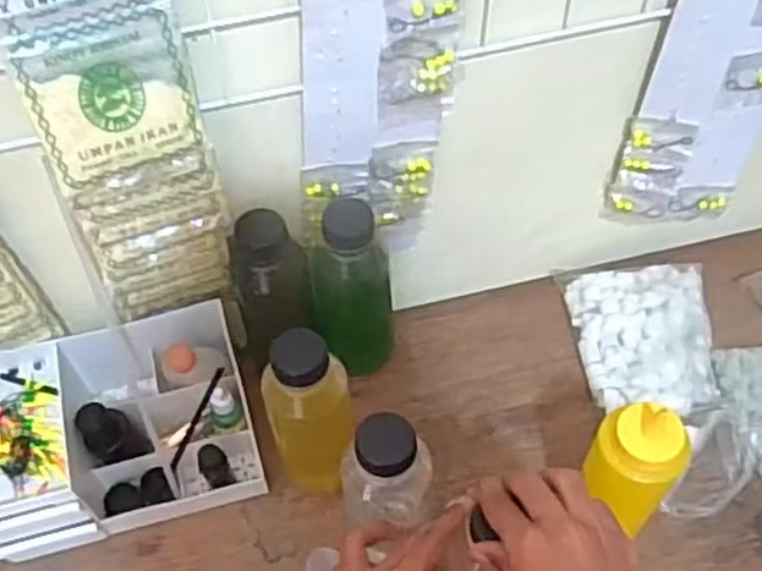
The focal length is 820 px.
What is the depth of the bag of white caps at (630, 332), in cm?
74.7
